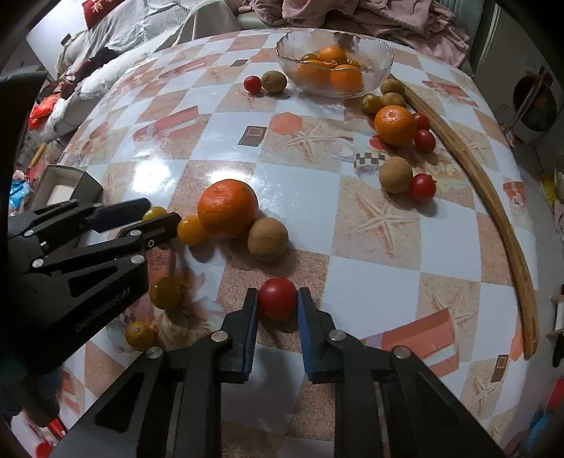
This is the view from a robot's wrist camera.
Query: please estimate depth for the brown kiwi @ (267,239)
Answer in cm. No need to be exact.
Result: It's roughly 12 cm from the lens.
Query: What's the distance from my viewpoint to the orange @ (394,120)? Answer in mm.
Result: It's roughly 133 mm from the lens.
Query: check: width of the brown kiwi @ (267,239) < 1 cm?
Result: no
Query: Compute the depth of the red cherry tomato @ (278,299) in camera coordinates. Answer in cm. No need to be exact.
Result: It's about 11 cm away.
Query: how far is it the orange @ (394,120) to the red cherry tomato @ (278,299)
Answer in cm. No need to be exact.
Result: 16 cm or so.
